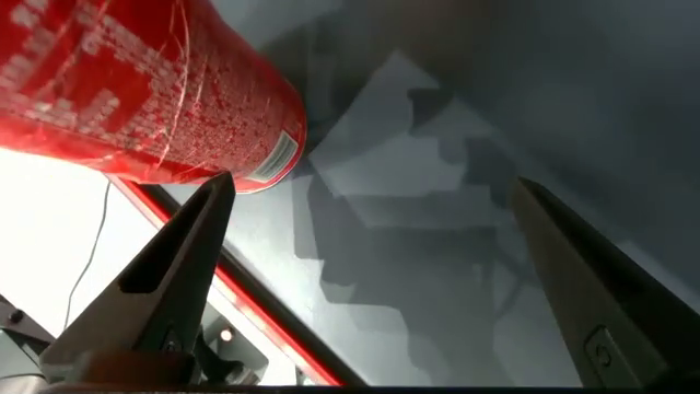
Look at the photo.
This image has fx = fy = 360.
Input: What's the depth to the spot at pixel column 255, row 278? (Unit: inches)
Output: approximately 7.7 inches
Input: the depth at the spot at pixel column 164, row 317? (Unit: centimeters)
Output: approximately 7.5 centimeters
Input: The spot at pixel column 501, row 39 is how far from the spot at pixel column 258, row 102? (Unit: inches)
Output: approximately 5.7 inches
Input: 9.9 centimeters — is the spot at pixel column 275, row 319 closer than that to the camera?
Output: nope
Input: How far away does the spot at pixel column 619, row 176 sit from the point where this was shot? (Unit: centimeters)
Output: approximately 19.1 centimeters
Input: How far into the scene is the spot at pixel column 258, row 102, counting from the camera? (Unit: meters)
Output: approximately 0.128 meters
